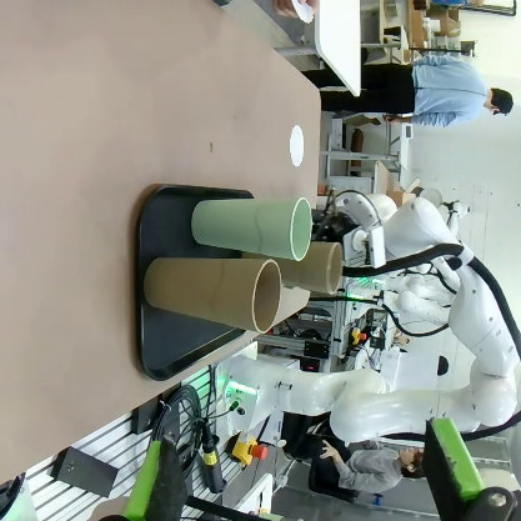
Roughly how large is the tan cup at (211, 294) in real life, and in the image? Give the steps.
Actual size ≈ 17.0 cm
Opposite edges: (145, 294), (280, 295)
Apparent size = √((280 − 145)² + (295 − 294)²) = 135 px
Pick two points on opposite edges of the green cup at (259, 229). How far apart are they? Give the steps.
Actual size ≈ 17.2 cm
Opposite edges: (191, 229), (310, 229)
Apparent size = 310 − 191 = 119 px
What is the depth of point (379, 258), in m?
0.795
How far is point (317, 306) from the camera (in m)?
2.757
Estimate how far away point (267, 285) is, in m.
0.560
